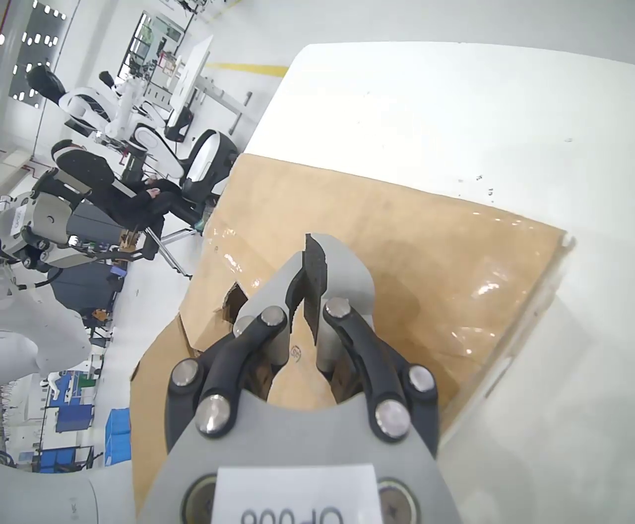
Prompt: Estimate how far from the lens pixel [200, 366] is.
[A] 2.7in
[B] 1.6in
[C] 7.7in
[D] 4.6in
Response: [A]

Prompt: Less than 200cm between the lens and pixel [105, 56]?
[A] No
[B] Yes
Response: [A]

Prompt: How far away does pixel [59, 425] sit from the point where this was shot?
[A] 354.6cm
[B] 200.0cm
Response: [A]

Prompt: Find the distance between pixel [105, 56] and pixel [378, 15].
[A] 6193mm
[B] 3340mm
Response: [A]

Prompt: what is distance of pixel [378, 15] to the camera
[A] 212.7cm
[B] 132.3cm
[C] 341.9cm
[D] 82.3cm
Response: [B]

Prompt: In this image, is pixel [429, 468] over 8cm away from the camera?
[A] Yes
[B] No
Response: [B]

